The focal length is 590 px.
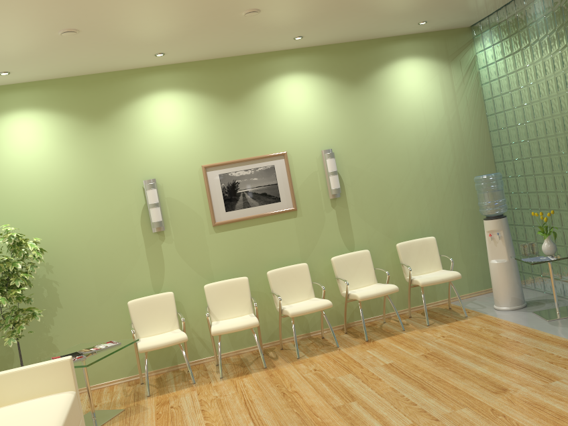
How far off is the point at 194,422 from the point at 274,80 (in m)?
3.84

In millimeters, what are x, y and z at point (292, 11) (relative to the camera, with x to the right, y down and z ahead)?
(80, -1853, 5414)

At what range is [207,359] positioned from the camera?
6.71 m

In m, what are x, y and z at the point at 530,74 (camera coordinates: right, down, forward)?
(2.69, -1.50, 6.40)

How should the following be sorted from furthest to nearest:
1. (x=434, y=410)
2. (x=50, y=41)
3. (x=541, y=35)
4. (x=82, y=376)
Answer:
1. (x=82, y=376)
2. (x=541, y=35)
3. (x=50, y=41)
4. (x=434, y=410)

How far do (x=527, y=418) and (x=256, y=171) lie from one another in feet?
12.9

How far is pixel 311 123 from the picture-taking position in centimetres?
698

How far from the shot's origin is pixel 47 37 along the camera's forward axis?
16.3 feet

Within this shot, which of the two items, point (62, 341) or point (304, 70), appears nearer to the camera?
point (62, 341)

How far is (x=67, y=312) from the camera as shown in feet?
21.0

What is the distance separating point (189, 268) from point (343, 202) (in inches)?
76.6

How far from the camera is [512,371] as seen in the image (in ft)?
15.6

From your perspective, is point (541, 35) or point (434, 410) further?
point (541, 35)

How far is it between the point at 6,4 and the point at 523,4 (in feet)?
16.5

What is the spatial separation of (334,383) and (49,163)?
147 inches

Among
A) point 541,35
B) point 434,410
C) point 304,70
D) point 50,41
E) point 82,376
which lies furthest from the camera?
point 304,70

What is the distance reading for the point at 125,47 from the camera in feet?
18.6

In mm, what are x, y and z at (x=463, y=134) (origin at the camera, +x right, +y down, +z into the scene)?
(2258, -986, 7418)

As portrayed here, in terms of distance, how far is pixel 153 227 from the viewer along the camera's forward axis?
646cm

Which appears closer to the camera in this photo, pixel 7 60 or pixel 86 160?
pixel 7 60

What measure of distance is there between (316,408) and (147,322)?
93.4 inches

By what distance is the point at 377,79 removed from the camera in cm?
716

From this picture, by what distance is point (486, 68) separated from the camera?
7.27 m
